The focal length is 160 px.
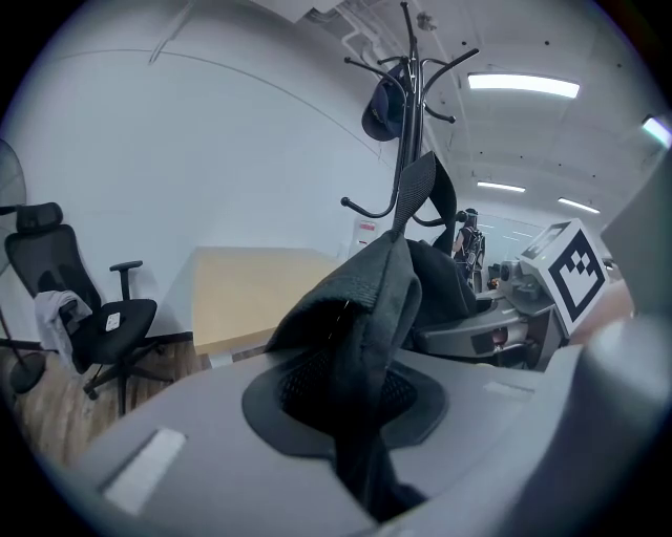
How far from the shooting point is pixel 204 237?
88.3 cm

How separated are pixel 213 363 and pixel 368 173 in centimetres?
219.9

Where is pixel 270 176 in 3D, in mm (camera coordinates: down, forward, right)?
(-701, 1081, -526)

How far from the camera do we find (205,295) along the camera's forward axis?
38.8 cm

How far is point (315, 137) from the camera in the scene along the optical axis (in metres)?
1.217

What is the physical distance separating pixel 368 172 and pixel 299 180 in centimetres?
102.1

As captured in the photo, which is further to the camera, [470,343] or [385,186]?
[385,186]

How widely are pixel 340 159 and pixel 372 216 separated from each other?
1528 millimetres

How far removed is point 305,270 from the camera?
0.822 metres

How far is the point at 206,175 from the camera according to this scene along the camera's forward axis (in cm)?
77.1

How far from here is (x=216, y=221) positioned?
917mm

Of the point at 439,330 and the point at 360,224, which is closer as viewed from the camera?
the point at 439,330

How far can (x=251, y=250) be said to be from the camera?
1059mm

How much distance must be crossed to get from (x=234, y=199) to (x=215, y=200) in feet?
0.434

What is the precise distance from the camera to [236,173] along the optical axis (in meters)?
0.906

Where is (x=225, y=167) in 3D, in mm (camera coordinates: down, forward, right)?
(-678, 837, -768)

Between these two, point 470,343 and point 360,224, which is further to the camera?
point 360,224
